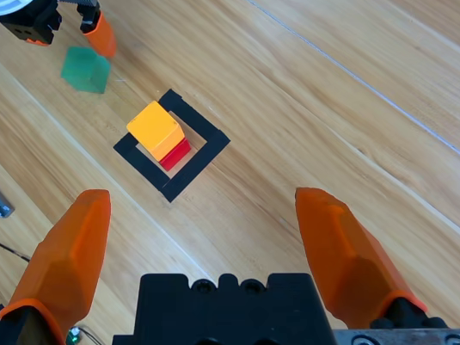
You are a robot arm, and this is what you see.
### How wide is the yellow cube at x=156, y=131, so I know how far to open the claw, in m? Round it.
About 0.05 m across.

